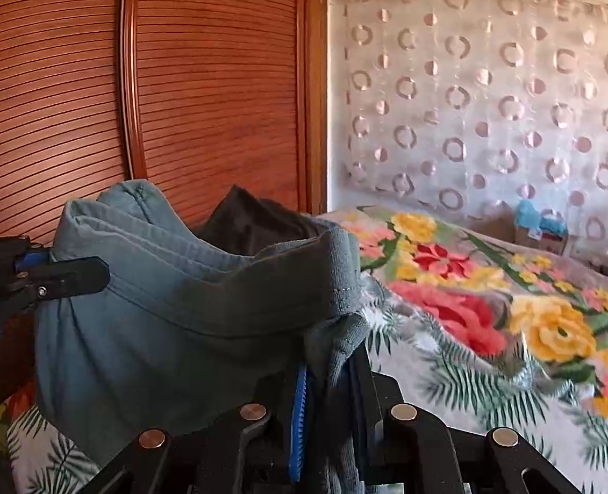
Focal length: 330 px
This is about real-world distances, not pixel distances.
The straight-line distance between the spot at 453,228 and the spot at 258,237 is 116.1cm.
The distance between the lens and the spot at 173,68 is 79.6cm.
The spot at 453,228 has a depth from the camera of 130.7cm.
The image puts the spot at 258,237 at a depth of 36.8cm.
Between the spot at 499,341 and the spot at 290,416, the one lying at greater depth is the spot at 499,341.
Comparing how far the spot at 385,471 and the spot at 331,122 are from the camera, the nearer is the spot at 385,471.
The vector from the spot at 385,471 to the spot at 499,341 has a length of 84.2cm.
